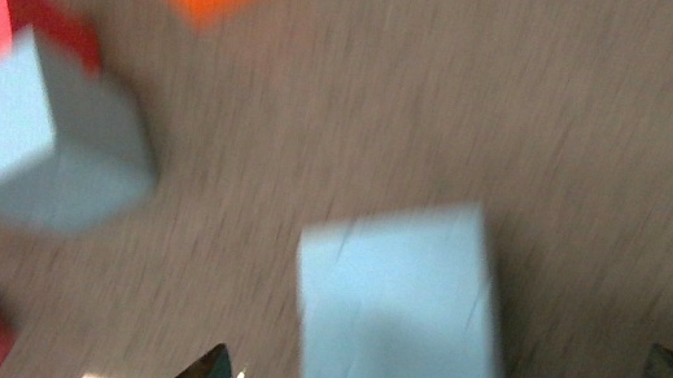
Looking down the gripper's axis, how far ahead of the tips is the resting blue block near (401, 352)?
Looks like 0.024 m.

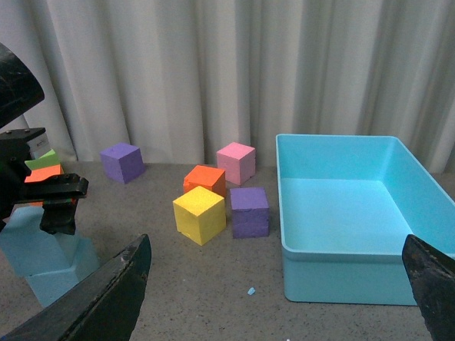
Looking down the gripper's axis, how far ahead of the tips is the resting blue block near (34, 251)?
Looks like 0.172 m.

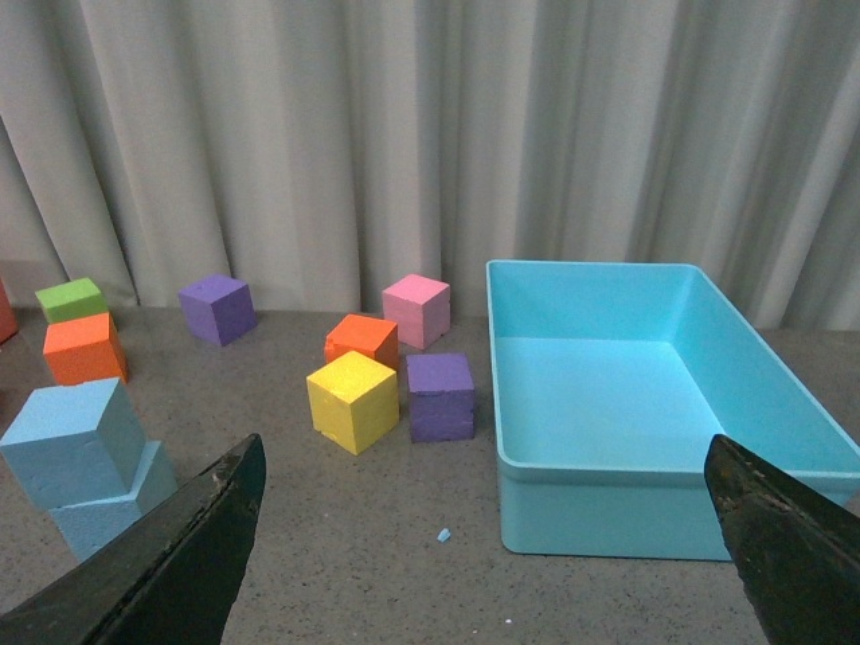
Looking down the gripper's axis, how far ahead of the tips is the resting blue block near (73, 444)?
Looks like 0.176 m.

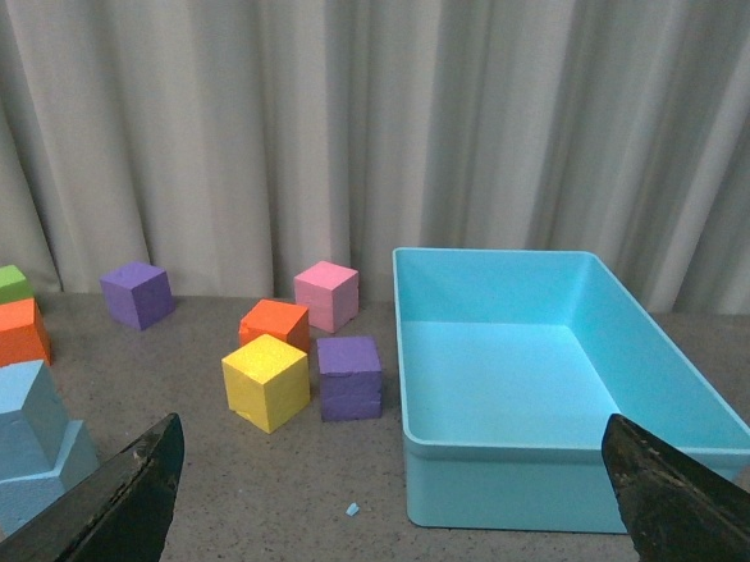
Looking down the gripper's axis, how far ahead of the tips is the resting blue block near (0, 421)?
Looks like 0.176 m.

